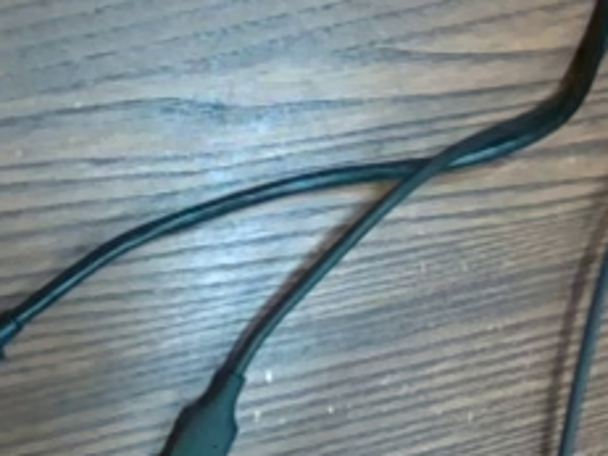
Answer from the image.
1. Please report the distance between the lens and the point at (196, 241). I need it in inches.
9.1 inches.
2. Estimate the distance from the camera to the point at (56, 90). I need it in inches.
8.9 inches.
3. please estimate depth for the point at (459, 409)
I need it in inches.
9.6 inches.
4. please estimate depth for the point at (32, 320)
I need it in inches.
8.7 inches.
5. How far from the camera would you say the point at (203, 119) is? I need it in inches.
9.2 inches.
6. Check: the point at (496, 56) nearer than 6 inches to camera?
Nope.
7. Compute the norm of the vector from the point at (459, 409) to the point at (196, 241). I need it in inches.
3.5 inches.
